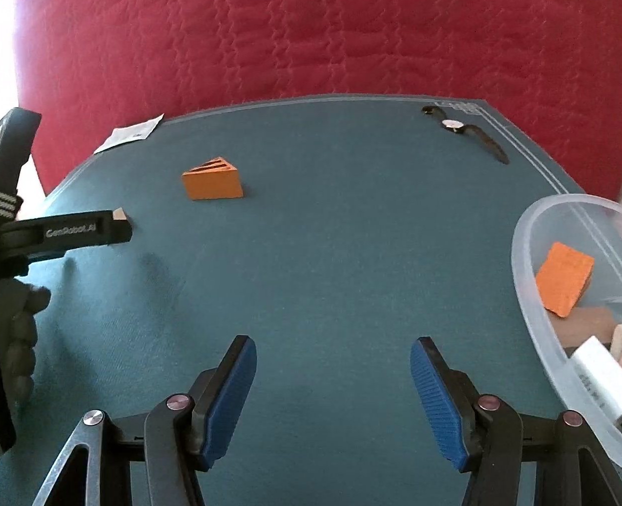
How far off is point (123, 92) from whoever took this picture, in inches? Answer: 21 in
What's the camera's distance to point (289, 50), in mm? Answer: 477 mm
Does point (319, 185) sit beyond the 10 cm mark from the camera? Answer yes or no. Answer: yes
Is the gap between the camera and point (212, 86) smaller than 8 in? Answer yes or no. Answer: no
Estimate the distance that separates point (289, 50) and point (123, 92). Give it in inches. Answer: 15 in
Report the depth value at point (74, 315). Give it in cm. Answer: 19 cm
